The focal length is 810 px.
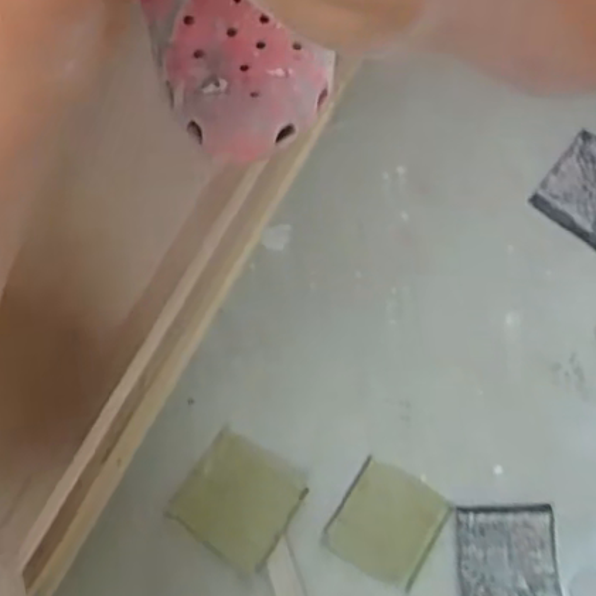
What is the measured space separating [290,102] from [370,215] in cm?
56.4

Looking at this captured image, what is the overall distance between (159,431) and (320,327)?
0.229m

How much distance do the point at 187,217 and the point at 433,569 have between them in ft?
2.019

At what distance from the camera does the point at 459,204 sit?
102.9 centimetres

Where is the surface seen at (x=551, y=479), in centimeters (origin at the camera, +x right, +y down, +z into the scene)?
(28.7, 20.3, 96.9)

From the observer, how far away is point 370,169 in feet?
3.381

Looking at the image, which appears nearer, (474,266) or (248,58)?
(248,58)

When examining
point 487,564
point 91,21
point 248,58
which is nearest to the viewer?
point 91,21

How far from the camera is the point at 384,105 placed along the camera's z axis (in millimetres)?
1024

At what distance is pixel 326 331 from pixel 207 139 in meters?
0.561

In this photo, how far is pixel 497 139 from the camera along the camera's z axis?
3.386 feet

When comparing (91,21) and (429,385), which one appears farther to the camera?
(429,385)

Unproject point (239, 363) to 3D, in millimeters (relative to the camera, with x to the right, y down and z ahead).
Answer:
(-70, 76, 980)

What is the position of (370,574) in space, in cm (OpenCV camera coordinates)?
(7.9, 30.4, 94.5)

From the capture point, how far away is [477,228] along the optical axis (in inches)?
40.40

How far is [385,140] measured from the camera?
1.027 m

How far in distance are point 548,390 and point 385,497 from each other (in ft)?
0.758

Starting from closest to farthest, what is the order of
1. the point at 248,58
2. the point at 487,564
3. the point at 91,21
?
the point at 91,21, the point at 248,58, the point at 487,564

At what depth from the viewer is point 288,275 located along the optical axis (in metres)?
1.012

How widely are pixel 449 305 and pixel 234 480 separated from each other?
1.086ft

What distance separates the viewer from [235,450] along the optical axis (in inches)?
37.34

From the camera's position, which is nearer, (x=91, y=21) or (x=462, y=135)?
(x=91, y=21)

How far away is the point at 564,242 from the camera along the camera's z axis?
1025mm
